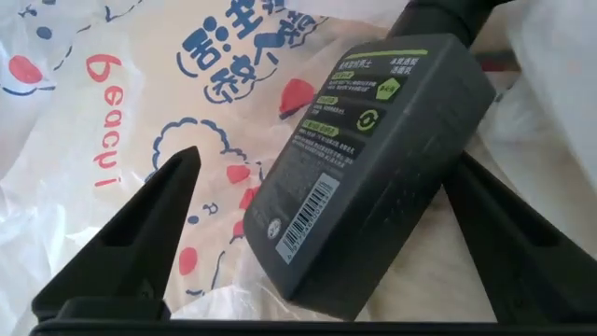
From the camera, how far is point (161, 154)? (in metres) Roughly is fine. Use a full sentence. From the viewpoint of this photo, point (161, 154) is 0.19 metres away.
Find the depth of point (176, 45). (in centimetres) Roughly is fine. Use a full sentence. Looking through the camera, point (176, 45) is about 18 centimetres away.
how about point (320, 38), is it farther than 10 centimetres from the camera Yes.
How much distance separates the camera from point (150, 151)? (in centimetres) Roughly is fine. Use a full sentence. In camera coordinates, point (150, 151) has a depth of 19 centimetres.
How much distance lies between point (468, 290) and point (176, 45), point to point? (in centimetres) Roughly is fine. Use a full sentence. The distance from point (468, 290) to point (176, 45) is 19 centimetres.
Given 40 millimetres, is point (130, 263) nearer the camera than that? No.
